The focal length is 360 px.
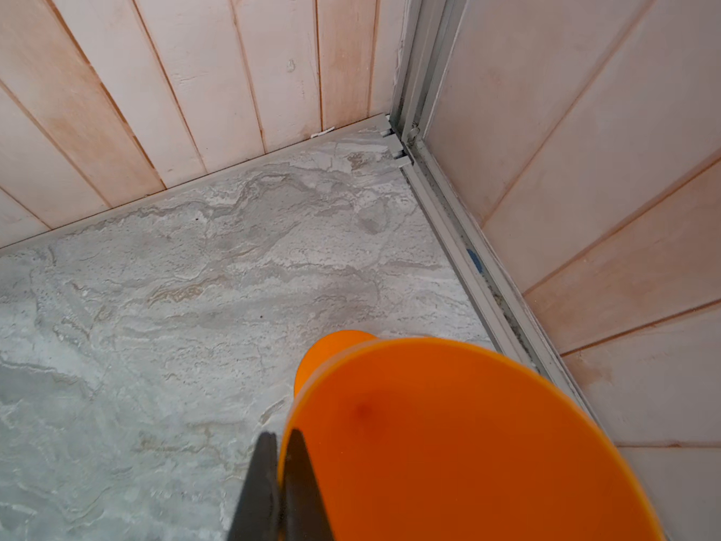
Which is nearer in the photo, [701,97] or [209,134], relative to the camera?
[701,97]

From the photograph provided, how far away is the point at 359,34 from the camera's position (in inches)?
12.61

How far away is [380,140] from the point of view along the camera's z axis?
37.5 centimetres

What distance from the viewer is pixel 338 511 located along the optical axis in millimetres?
121

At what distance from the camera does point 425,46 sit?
1.058 feet

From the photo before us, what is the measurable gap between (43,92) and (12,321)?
20.2cm

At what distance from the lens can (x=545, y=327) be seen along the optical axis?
36.9 centimetres

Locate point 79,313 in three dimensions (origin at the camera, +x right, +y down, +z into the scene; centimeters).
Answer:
(-25.9, 3.9, 28.9)

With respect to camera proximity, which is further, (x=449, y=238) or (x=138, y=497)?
(x=449, y=238)

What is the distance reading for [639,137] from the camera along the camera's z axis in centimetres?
23.6

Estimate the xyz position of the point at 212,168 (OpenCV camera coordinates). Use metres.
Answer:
(-0.166, -0.107, 0.372)

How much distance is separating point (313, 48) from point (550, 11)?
0.172 meters

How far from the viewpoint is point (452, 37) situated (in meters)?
0.325

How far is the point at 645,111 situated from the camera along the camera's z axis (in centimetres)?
22.8

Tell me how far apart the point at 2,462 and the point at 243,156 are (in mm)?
337

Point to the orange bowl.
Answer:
[457, 460]

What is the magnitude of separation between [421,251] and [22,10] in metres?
0.343
